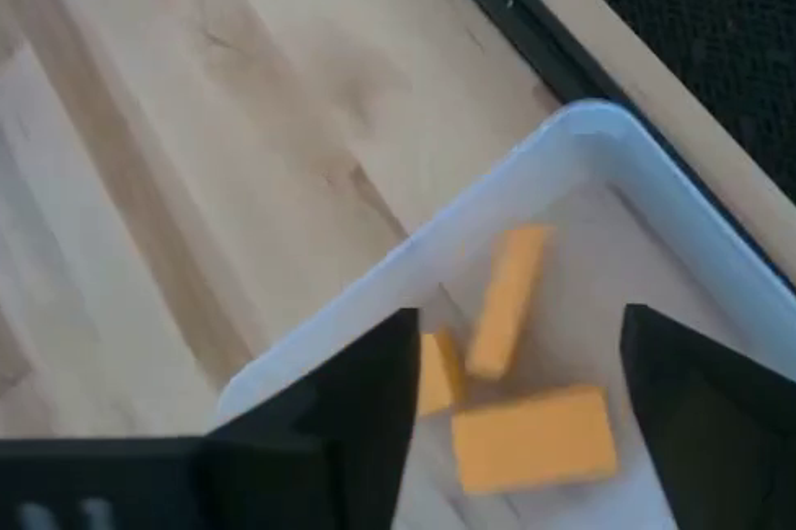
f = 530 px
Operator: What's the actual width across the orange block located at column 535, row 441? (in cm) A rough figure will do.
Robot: 3 cm, roughly.
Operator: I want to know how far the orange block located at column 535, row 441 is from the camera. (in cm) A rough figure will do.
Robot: That's 20 cm.
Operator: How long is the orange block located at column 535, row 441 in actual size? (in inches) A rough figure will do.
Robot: Best guess, 2 in.
